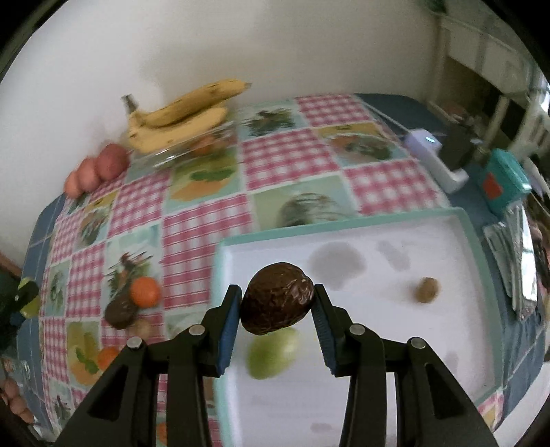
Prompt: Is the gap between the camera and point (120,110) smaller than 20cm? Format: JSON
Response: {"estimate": false}

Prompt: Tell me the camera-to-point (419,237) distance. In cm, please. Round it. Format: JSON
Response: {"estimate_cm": 20}

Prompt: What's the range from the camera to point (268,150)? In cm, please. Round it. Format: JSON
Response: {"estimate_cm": 29}

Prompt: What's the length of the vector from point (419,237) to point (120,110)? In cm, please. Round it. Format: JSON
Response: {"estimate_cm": 58}

